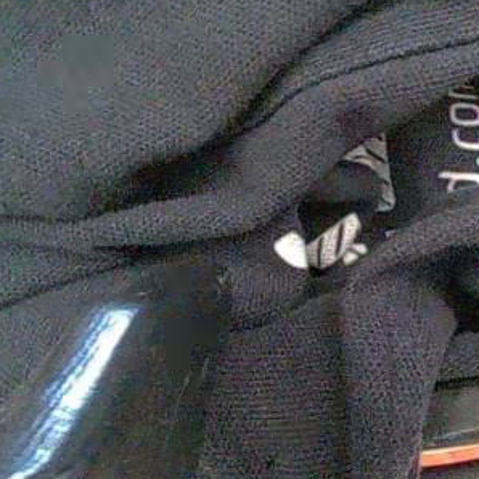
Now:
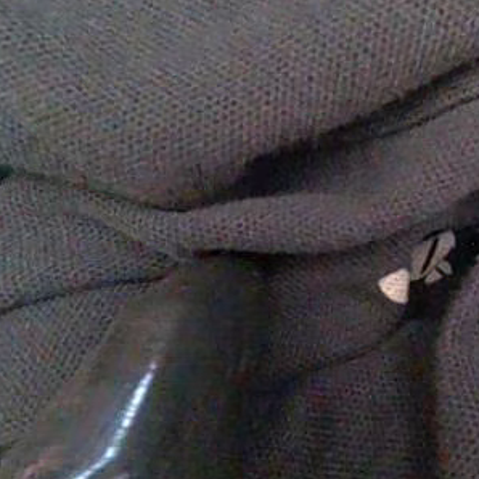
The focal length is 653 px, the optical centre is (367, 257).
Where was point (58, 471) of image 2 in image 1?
moved
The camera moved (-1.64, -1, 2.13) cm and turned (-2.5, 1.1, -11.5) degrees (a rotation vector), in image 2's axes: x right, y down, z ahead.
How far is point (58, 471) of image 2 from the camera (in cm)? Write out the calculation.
Match in image 1: it moved, so can't triangulate
Depth ≈ 5.3 cm
